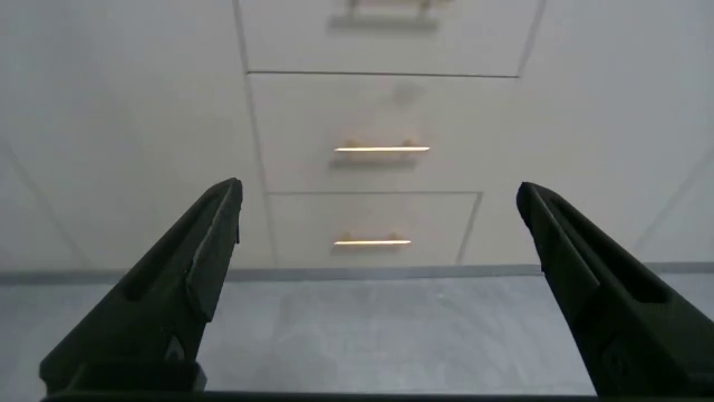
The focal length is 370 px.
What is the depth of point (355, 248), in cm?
74.1
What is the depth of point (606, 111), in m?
0.59
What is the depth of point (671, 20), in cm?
50.4
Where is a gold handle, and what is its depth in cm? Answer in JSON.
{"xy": [353, 146], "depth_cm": 59.2}
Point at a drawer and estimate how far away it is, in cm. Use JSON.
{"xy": [462, 37], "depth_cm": 49.7}
